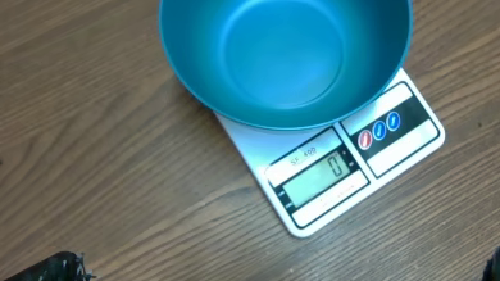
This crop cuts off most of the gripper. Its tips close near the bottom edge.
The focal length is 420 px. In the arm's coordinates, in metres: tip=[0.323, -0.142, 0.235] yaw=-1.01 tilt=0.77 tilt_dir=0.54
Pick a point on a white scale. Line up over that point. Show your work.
White scale: pixel (319, 167)
Where the gripper would land: (279, 269)
Error right in the image ≈ 0.030 m
Error up in the image ≈ 0.077 m
Image right, in the arm's axes = (cos(yaw), sin(yaw)) = (cos(-1.01), sin(-1.01)) = (0.532, -0.847)
Image up, in the arm's axes = (-sin(yaw), cos(yaw)) = (0.847, 0.532)
Move = error right × image right + error up × image up = 0.030 × (0.532, -0.847) + 0.077 × (0.847, 0.532) = (0.081, 0.016) m
Target = tip + move = (0.323, -0.142) + (0.081, 0.016) = (0.404, -0.126) m
Length of the move = √(0.081² + 0.016²) = 0.083 m
Lined up already (within 0.02 m)? 0.083 ≥ 0.02, so no
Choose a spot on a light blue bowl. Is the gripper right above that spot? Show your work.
Light blue bowl: pixel (285, 5)
Where the gripper would land: (279, 269)
Error right in the image ≈ 0.000 m
Error up in the image ≈ 0.209 m
Image right, in the arm's axes = (cos(yaw), sin(yaw)) = (cos(-1.01), sin(-1.01)) = (0.532, -0.847)
Image up, in the arm's axes = (-sin(yaw), cos(yaw)) = (0.847, 0.532)
Move = error right × image right + error up × image up = 0.000 × (0.532, -0.847) + 0.209 × (0.847, 0.532) = (0.177, 0.111) m
Target = tip + move = (0.323, -0.142) + (0.177, 0.111) = (0.500, -0.031) m
Length of the move = √(0.177² + 0.111²) = 0.209 m
Lined up (within 0.02 m)? 0.209 ≥ 0.02, so no
